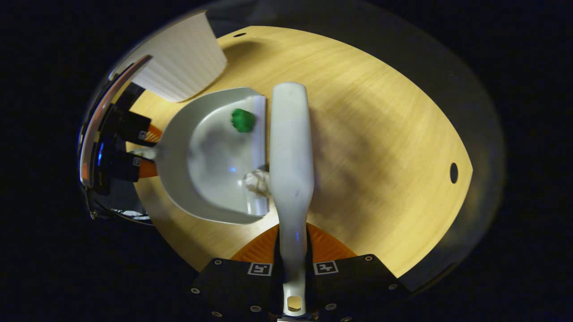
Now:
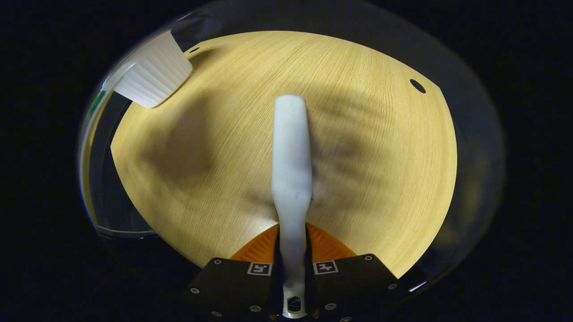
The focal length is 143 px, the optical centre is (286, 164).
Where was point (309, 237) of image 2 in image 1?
on the gripper
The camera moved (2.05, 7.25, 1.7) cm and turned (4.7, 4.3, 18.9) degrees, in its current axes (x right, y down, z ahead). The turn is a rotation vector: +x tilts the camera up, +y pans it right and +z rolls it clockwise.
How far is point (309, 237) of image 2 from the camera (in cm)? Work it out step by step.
Match in image 1: it moves with the camera, so can't triangulate
Estimated depth: about 10.4 cm
